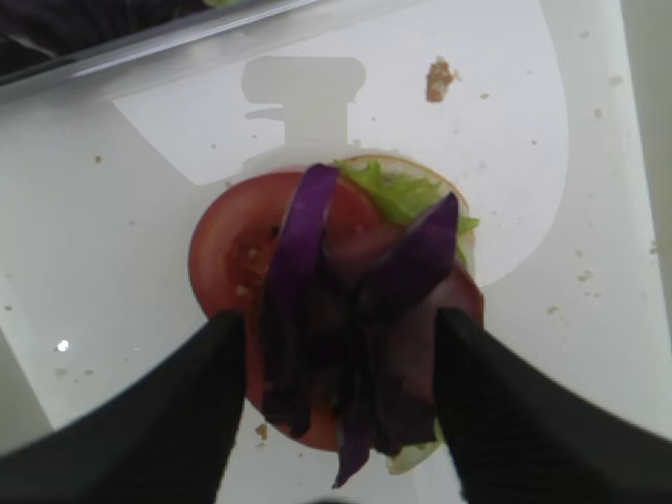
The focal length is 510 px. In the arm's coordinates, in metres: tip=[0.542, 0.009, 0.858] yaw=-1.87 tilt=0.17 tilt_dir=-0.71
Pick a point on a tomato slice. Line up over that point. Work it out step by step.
Tomato slice: at (231, 252)
Where the gripper would land: (339, 337)
Offset right in the image ≈ -0.029 m
Offset up in the image ≈ 0.014 m
Image right, in the arm's axes = (cos(yaw), sin(yaw)) = (cos(-1.87), sin(-1.87)) = (-0.295, -0.956)
Image up, in the arm's axes = (-sin(yaw), cos(yaw)) = (0.956, -0.295)
Move = offset right * image right + offset up * image up = -0.029 * (-0.295, -0.956) + 0.014 * (0.956, -0.295) = (0.022, 0.024) m
Target = tip + move = (0.542, 0.009) + (0.022, 0.024) = (0.564, 0.033) m
Length of the move = sqrt(0.022^2 + 0.024^2) = 0.033 m
Lined up already (within 0.02 m)? 0.033 >= 0.02, so no
